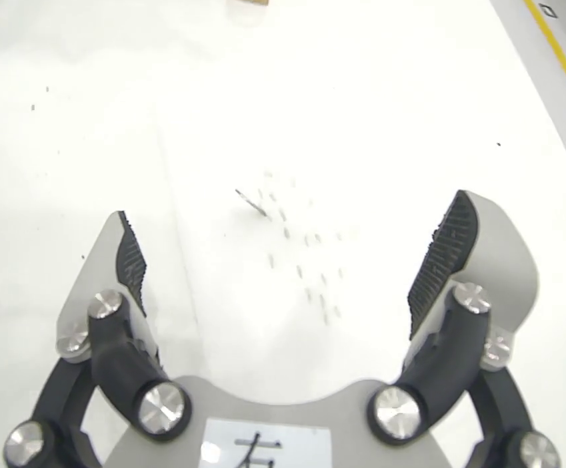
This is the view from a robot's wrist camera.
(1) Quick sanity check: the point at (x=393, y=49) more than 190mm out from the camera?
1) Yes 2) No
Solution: 1) Yes
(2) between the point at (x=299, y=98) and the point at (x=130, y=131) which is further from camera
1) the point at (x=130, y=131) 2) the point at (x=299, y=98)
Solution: 2) the point at (x=299, y=98)
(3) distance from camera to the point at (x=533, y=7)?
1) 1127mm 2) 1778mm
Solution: 2) 1778mm
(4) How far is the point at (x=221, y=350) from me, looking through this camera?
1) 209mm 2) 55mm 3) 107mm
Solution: 1) 209mm
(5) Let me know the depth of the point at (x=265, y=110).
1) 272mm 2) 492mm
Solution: 1) 272mm
